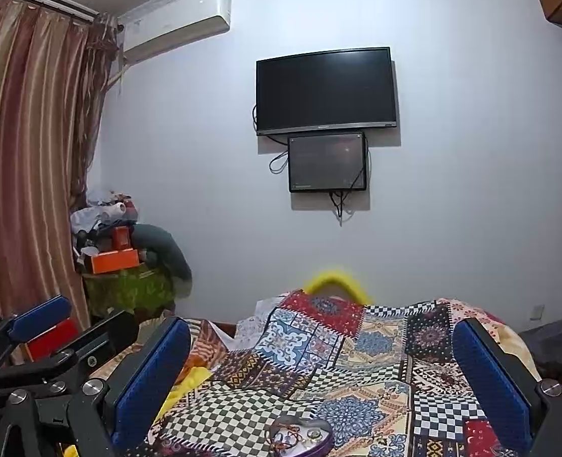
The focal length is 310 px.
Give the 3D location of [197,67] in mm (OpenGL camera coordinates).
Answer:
(-557, 1022, -1758)

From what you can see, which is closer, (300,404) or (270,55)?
(300,404)

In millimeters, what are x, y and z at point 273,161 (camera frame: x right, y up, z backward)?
(-42, 366, -1678)

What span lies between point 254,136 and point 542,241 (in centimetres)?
172.8

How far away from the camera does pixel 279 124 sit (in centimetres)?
156.9

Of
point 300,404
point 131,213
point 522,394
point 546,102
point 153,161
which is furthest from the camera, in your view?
point 153,161

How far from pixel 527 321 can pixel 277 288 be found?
150.9cm

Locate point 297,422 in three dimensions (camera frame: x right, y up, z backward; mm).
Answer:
(18, -321, -446)

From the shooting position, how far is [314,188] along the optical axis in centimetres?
155.2

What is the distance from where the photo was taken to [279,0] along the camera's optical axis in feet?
5.04

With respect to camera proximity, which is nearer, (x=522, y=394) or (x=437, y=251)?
(x=522, y=394)

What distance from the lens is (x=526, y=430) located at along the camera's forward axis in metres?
0.05

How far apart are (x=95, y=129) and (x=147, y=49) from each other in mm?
709

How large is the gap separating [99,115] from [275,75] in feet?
4.79

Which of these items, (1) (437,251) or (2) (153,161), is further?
(2) (153,161)

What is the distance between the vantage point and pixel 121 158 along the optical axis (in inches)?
79.74

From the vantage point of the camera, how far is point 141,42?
5.679 feet

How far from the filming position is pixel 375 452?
0.34m

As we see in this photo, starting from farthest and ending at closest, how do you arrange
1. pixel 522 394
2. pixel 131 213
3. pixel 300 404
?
pixel 131 213 → pixel 300 404 → pixel 522 394

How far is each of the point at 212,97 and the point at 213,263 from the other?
3.295 ft

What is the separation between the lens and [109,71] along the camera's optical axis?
1958mm

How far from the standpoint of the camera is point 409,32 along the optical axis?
1.34 meters

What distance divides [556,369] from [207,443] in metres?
1.61
